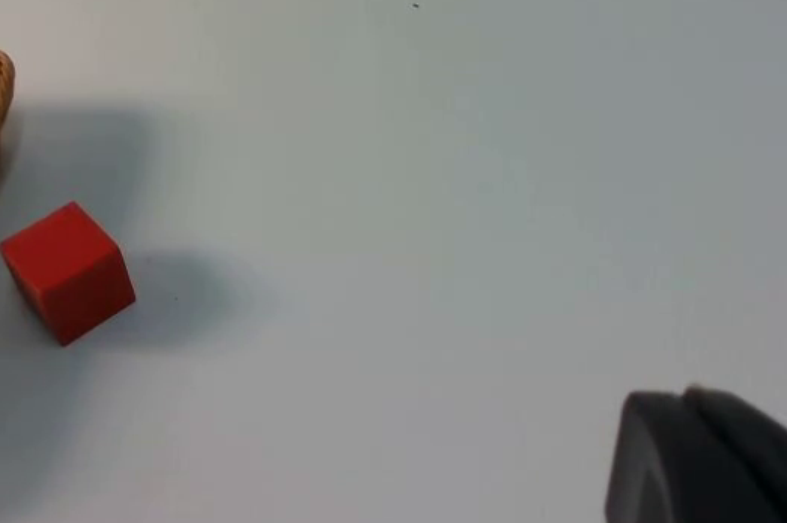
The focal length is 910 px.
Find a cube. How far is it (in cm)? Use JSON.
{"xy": [65, 263], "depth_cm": 49.9}
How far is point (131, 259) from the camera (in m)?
0.564
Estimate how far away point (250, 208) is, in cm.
58.9
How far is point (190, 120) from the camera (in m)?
0.653
